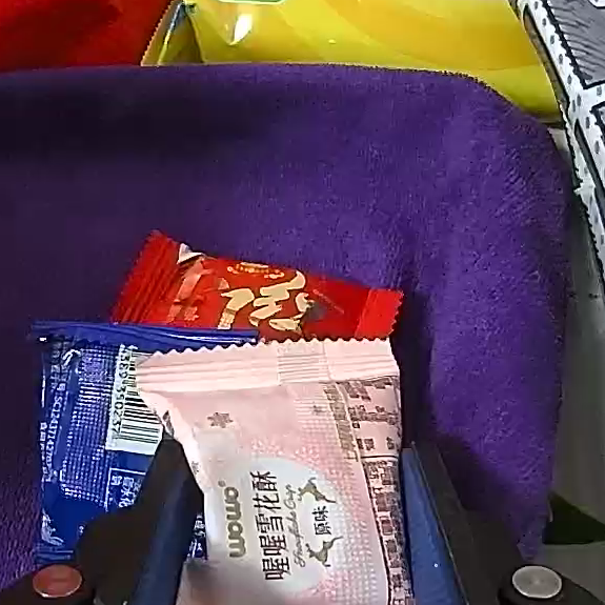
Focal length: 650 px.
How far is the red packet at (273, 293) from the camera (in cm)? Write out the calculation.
Physical size ~ 6.9 cm
Endpoints: (129, 277), (398, 308)
Apparent size = sqrt((398 - 129)**2 + (308 - 277)**2) = 271 px
Depth = focal length * physical size / apparent size = 650 * 6.9 / 271 = 16.5 cm
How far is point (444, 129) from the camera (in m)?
0.17
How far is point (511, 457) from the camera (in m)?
0.12
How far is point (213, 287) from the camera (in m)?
0.16
